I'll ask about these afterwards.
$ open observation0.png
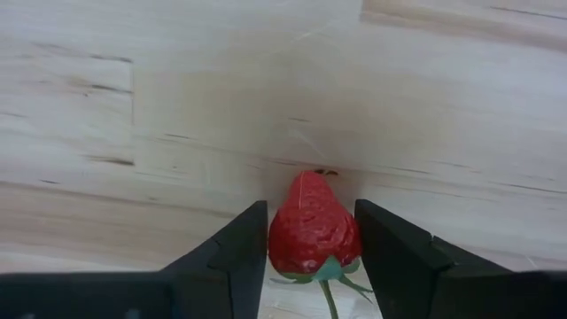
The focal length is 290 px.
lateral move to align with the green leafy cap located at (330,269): 0.003 meters to the right
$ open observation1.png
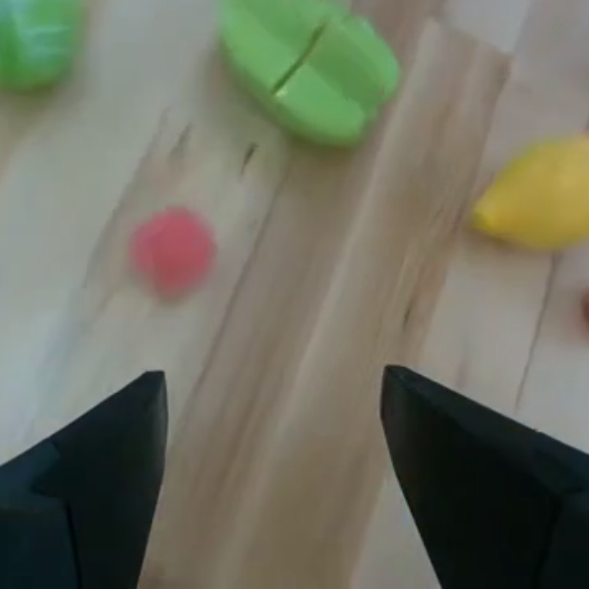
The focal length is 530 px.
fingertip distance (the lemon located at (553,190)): 0.148 meters
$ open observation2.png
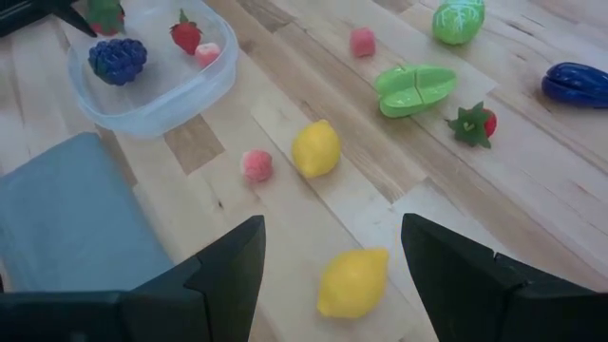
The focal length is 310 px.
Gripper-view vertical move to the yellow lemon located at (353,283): Down
